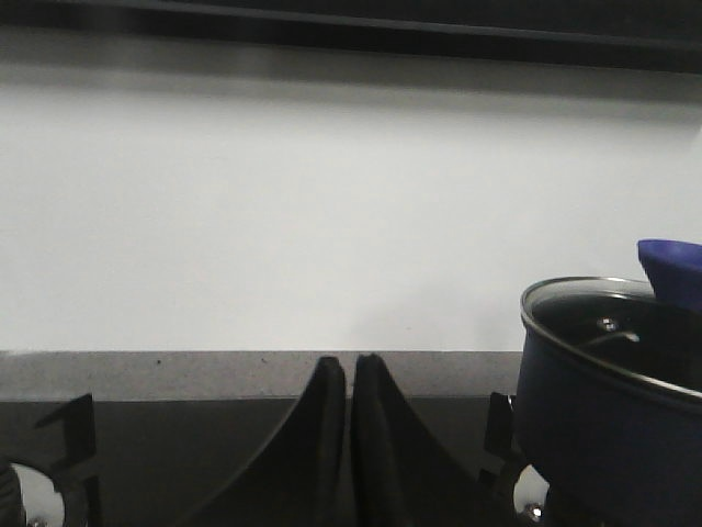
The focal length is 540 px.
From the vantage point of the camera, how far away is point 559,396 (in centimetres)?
29.3

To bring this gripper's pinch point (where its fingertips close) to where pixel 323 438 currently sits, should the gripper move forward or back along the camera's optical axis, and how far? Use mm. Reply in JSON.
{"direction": "back", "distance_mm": 37}

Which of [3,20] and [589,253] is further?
[589,253]

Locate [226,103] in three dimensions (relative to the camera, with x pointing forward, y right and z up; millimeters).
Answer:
(485, -112, 123)

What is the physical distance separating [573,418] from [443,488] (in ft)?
0.81

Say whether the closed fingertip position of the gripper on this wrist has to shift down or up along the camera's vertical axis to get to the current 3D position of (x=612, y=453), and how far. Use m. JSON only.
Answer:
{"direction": "down", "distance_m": 0.070}

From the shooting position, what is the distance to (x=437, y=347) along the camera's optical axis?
58.9 cm

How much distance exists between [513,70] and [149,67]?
33.1 centimetres

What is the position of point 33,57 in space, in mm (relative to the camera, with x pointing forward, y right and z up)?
(452, -263, 152)

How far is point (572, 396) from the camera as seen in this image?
0.28 metres

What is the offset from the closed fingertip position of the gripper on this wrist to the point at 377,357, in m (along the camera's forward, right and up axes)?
(0.459, 0.028, -0.090)

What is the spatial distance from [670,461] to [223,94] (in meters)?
0.42

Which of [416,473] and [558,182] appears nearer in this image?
[416,473]

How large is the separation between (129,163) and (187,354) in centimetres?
20.3

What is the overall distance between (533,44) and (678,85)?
0.20m

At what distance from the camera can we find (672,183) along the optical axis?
572 mm

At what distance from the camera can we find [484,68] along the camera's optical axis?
1.678 ft

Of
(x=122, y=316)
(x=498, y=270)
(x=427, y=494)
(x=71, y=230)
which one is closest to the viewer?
(x=427, y=494)

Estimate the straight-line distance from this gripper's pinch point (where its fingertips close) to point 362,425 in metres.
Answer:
0.03

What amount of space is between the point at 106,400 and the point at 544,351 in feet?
1.23

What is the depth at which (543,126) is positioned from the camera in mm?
537

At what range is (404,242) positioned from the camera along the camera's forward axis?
1.805 ft

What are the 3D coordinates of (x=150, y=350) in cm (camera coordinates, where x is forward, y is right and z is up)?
(55.4, -20.4, -11.1)

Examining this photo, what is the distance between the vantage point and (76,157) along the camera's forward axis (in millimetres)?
482

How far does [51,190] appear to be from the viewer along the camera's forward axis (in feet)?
1.61

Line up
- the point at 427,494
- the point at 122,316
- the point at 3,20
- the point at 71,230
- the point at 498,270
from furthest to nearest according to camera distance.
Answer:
1. the point at 498,270
2. the point at 122,316
3. the point at 71,230
4. the point at 3,20
5. the point at 427,494
